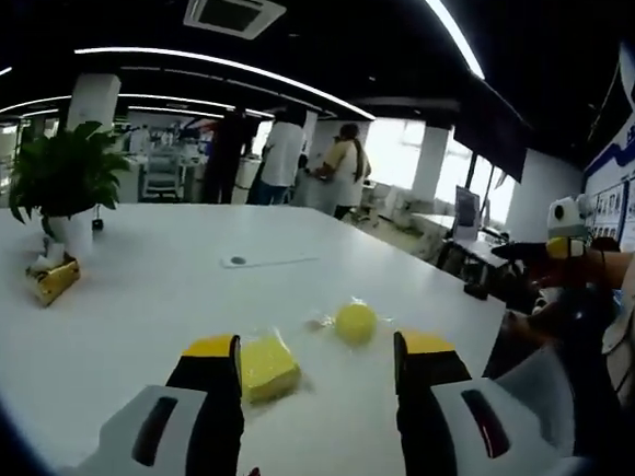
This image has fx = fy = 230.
[request] Which object, the table @ x=160, y=273 or the yellow square block @ x=267, y=366, has more distance to the camera?
[reply] the table
[request] Camera distance of the yellow round block @ x=355, y=322? Use metres.
[reply] 0.40 meters
[request] Give me the range from the camera to the spot at pixel x=306, y=94. Use metres.
[reply] 5.13 meters
[request] What's the depth to the spot at pixel x=354, y=198? Use metres.
[reply] 2.29 meters
[request] Give the range difference of the spot at pixel x=265, y=183 relative to the spot at pixel x=293, y=221. Use metres.
[reply] 1.34 meters
[request] Does the spot at pixel x=455, y=279 or the spot at pixel x=486, y=170 sit farther from the camera?
[reply] the spot at pixel x=486, y=170
